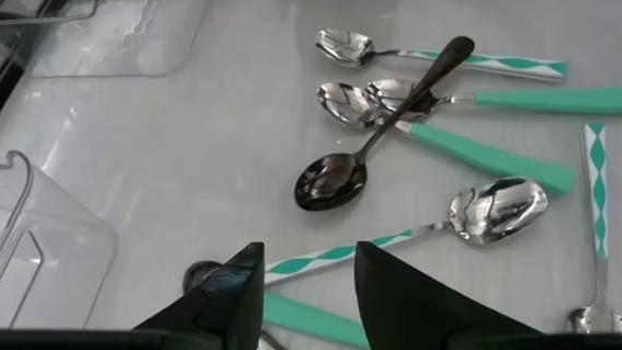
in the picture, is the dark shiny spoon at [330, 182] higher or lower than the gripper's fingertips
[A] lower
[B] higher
B

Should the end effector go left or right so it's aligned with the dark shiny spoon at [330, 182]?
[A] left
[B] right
B

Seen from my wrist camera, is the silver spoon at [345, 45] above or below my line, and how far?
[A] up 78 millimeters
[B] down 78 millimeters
A

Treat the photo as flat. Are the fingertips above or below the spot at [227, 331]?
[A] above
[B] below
A

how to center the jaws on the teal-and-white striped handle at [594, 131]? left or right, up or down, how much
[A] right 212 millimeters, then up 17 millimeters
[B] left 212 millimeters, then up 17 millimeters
A

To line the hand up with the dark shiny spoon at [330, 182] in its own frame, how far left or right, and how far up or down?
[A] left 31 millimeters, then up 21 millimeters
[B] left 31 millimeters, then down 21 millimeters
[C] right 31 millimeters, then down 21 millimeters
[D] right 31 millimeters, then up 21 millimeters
C

